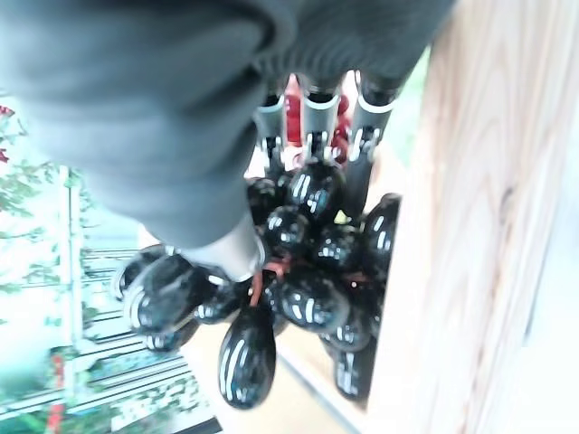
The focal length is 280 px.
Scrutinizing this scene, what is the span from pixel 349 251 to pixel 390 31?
74mm

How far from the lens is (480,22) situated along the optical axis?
0.219ft

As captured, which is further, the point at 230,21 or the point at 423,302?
the point at 423,302

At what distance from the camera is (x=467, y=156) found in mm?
77

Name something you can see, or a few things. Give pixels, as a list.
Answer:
- black grapes [308, 272]

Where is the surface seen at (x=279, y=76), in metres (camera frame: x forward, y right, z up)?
(0.068, 0.001, 0.036)

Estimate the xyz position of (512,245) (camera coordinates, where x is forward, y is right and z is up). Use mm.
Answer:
(91, 75, -5)

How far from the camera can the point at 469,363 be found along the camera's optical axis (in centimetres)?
10.2

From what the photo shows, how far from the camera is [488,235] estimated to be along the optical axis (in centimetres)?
8.6

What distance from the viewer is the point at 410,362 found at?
0.095 meters

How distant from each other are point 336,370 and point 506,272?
0.079 metres

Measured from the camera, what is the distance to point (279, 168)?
159 mm

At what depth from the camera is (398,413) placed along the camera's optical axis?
0.337 feet

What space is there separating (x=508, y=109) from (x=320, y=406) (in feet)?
0.590

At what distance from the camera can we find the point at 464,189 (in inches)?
3.12

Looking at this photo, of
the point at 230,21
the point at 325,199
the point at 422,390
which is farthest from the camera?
the point at 325,199

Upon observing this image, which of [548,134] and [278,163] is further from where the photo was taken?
[278,163]

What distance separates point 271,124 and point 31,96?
10.7 centimetres
